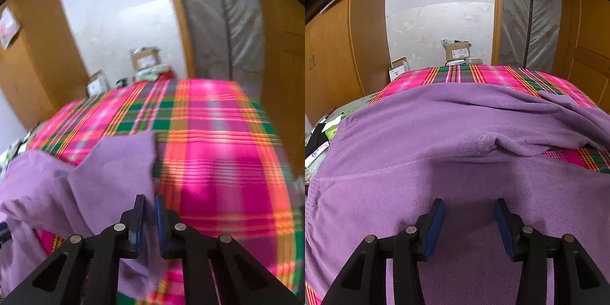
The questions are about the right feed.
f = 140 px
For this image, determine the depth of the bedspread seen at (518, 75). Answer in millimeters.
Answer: 405 mm.
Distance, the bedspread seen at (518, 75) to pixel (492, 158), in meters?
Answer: 0.411 m.
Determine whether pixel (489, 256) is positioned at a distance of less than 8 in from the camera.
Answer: Yes.
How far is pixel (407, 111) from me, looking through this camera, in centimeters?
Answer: 23.7 cm.
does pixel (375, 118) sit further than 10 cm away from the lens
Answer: Yes.
